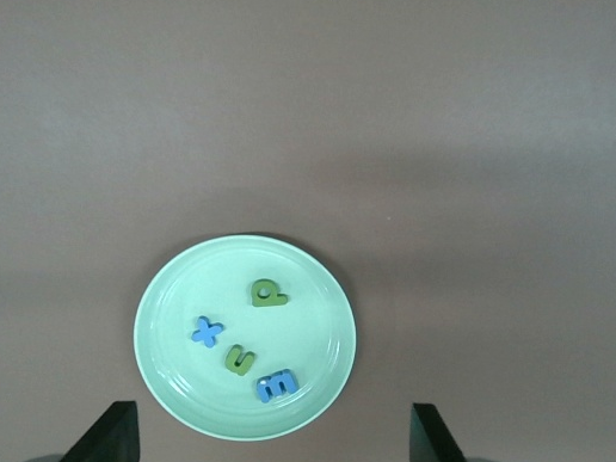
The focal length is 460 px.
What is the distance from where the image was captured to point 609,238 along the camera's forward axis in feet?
1.46

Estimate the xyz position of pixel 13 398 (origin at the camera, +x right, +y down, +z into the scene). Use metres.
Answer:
(-0.287, 0.163, 0.437)

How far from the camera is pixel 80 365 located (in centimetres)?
43.5

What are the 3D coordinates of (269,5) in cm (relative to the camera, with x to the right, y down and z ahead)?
(-3.2, -18.7, 39.2)

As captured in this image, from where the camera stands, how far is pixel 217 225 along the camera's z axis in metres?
0.42

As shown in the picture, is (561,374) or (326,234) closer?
(326,234)

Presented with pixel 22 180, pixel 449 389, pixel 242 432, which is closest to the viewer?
pixel 22 180

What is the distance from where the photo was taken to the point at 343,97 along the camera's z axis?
0.41 m

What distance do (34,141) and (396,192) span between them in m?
0.32

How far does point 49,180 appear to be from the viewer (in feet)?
1.33

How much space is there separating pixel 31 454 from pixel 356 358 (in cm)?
34.1

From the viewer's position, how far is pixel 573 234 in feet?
1.45

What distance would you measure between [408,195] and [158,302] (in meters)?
0.25

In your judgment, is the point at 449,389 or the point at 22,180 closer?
the point at 22,180

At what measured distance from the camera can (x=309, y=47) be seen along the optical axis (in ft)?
1.31

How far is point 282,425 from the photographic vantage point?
0.43 m

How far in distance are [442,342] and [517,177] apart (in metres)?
0.17

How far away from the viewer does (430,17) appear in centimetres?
40.2

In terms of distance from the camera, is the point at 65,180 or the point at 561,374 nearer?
the point at 65,180

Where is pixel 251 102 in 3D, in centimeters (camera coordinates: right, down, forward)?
(-4.9, -11.1, 40.4)

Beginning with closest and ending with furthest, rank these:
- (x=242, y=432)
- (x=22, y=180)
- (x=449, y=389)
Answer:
(x=22, y=180)
(x=242, y=432)
(x=449, y=389)

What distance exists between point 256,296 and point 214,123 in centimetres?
15.8

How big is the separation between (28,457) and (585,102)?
635 millimetres
